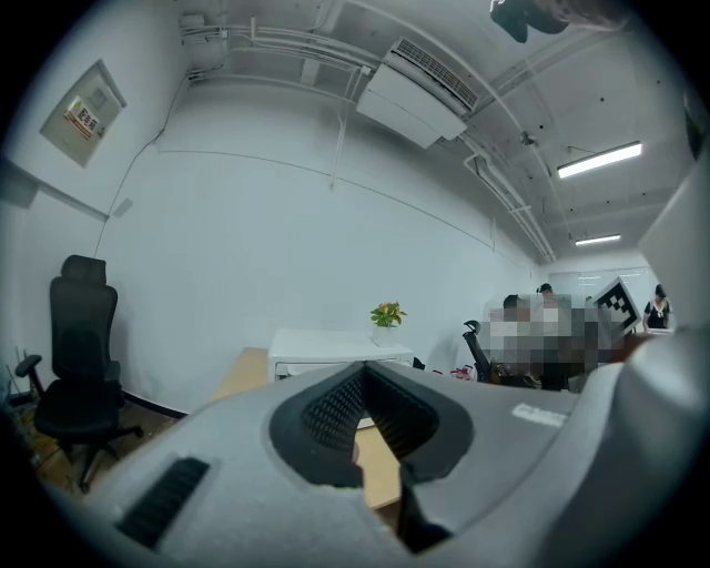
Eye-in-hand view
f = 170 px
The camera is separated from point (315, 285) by 1.19 m.
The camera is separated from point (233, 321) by 0.95 m.
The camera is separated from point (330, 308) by 1.22 m.
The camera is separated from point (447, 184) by 1.86 m.
